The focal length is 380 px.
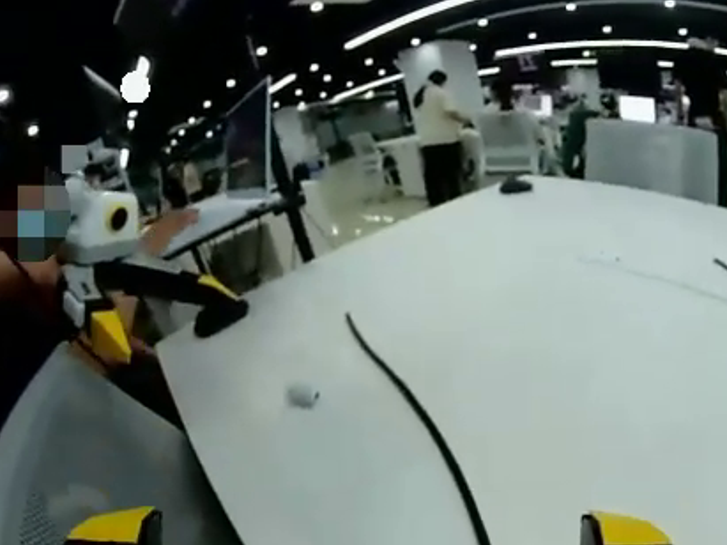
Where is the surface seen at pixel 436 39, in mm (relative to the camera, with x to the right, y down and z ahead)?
(1158, -3840, 5179)

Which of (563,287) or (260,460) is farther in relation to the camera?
(563,287)

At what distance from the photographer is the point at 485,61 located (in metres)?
5.60

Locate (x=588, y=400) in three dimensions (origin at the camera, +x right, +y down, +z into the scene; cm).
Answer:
(19.4, 10.1, 26.6)

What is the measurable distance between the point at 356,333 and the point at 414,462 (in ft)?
0.70

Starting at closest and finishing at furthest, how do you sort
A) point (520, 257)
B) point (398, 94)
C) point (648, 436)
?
point (648, 436) → point (520, 257) → point (398, 94)

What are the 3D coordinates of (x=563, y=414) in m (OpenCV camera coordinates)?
(0.167, 0.111, 0.262)

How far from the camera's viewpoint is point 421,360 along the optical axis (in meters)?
0.38

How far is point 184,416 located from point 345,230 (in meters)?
3.60

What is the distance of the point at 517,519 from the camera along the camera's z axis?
0.19 metres

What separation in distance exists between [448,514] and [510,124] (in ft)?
10.20

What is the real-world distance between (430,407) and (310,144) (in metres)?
6.18

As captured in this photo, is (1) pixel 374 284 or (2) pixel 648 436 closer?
(2) pixel 648 436

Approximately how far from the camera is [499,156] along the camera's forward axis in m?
2.93

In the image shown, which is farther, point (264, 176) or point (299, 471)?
point (264, 176)

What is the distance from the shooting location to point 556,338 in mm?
357

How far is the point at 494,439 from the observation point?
25.9cm

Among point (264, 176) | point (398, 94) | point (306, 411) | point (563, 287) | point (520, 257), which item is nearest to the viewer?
point (306, 411)

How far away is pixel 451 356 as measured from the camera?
37.3 cm

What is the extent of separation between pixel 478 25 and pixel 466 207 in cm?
590.3

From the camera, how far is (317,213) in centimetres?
233.5

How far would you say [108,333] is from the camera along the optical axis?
0.766ft

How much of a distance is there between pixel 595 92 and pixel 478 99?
1.98 meters
